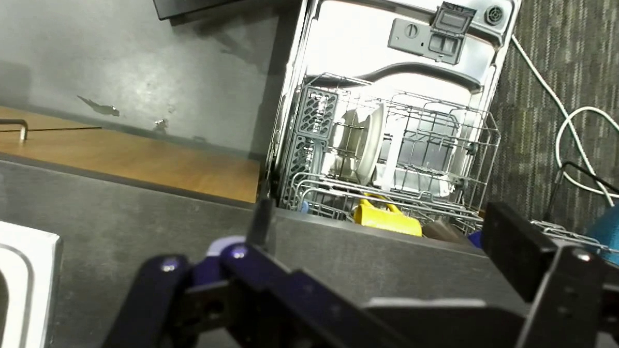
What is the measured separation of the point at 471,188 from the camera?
108.1 cm

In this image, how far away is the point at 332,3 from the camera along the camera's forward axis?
972 mm

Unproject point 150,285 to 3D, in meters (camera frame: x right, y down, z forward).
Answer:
(-0.041, 0.028, 0.097)

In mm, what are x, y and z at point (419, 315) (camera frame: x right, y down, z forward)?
(26, 34, 91)

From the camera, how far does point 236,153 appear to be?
1217 mm

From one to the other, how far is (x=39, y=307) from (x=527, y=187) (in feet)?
4.592

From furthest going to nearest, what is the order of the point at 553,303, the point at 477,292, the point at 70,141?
the point at 70,141
the point at 477,292
the point at 553,303

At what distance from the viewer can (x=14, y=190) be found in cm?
36.6

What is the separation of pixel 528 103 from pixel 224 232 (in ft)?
4.118

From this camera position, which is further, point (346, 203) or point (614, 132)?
point (614, 132)

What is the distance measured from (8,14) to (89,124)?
0.376 m

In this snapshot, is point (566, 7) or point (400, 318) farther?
point (566, 7)

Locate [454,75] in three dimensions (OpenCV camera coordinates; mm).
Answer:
(393, -266, 1025)

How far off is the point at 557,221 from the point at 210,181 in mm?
1276

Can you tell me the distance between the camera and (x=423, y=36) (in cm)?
98.7

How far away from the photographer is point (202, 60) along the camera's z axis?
3.874 ft

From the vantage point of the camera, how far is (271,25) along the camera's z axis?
1192 mm

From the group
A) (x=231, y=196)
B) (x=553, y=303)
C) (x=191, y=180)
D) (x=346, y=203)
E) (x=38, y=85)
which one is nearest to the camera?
(x=553, y=303)

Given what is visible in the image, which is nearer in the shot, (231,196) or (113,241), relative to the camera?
(113,241)

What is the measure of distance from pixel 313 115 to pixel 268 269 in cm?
84.6

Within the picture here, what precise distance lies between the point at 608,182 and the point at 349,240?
139.4 centimetres

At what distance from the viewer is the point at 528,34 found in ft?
4.147

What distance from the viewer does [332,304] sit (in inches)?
3.37
